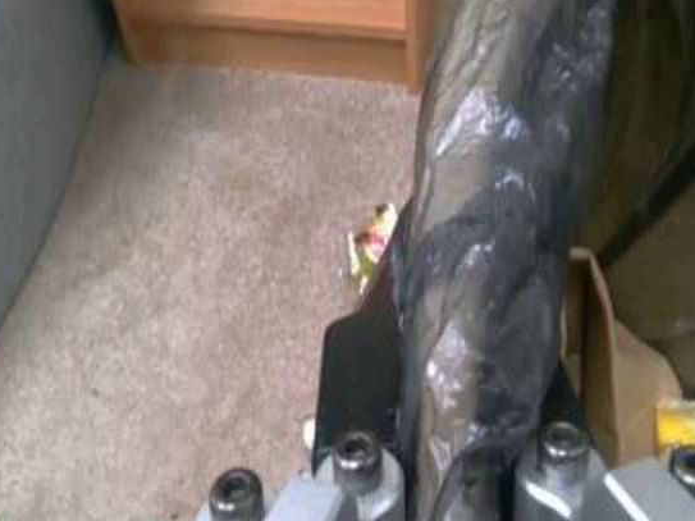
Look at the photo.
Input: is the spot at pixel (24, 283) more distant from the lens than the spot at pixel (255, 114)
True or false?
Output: False.
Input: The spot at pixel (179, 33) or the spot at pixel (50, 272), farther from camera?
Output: The spot at pixel (179, 33).
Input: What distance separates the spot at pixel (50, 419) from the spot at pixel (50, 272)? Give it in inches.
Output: 5.7 inches.
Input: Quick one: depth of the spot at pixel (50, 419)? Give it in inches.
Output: 23.6 inches.
